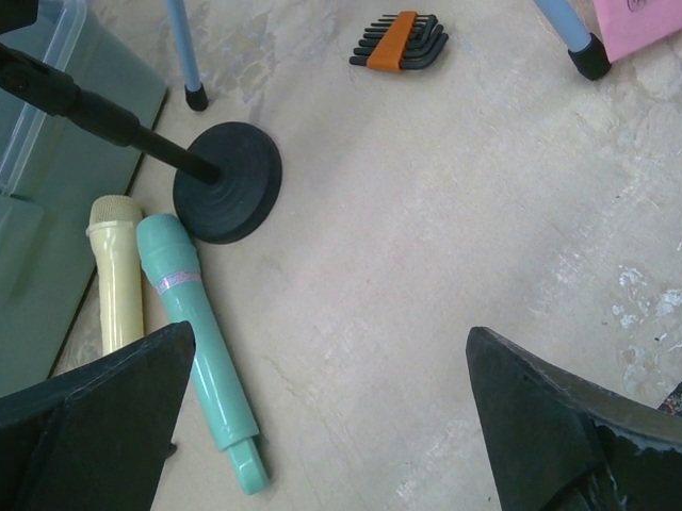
The range from the camera to the point at 261,373 is 0.362 m.
The point at 535,194 appears at a camera distance of 0.299 m.
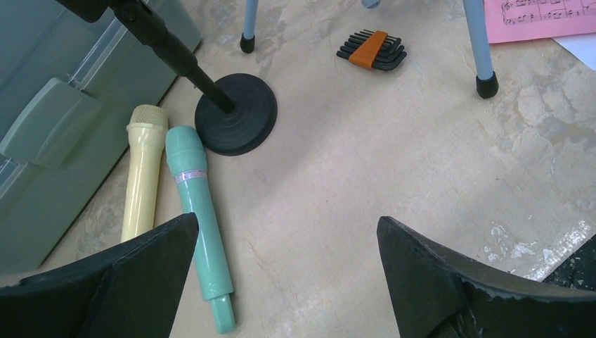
The range from the camera to the point at 95,291 is 0.073 m.
The point at 113,250 appears at a camera distance of 0.096 m.
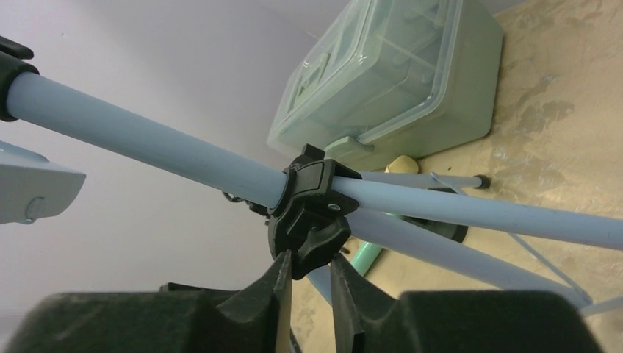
The range from the camera to the point at 563,30 is 0.388 m.
The point at 181,221 appears at a camera distance of 0.811 m.
